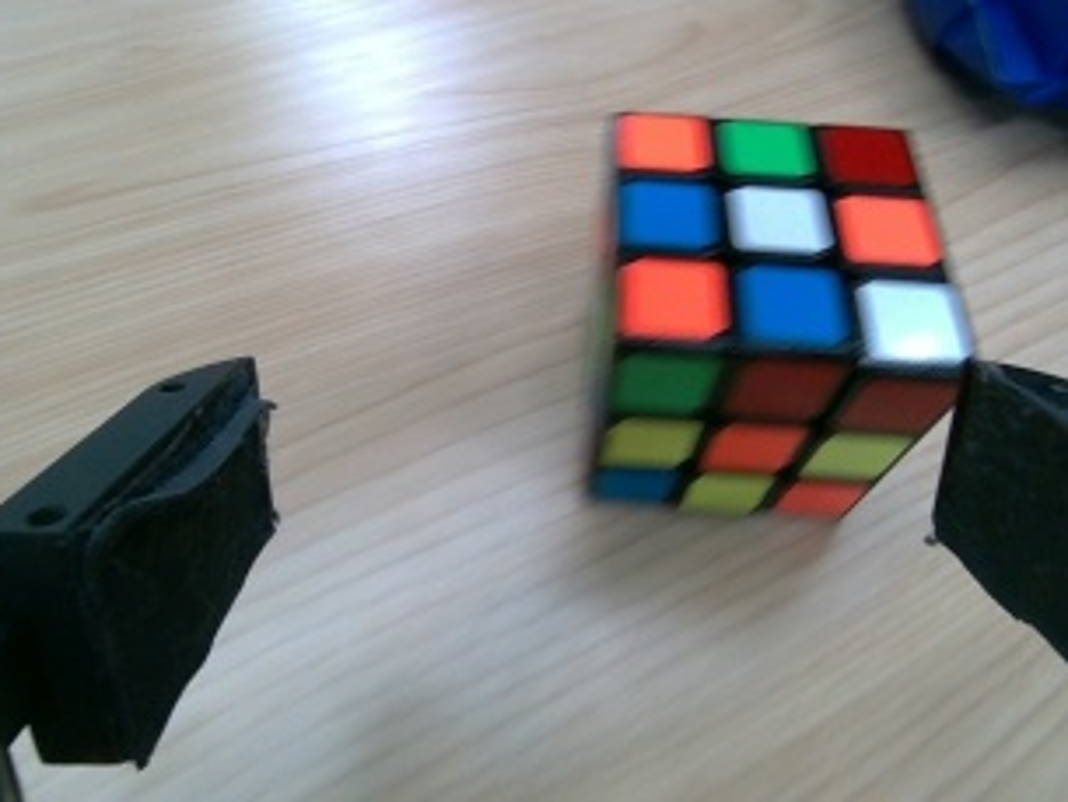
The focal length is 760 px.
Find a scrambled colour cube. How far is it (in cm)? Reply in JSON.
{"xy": [772, 313], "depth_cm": 10.7}
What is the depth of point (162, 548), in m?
0.069
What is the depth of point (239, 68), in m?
0.239
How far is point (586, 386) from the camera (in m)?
0.176
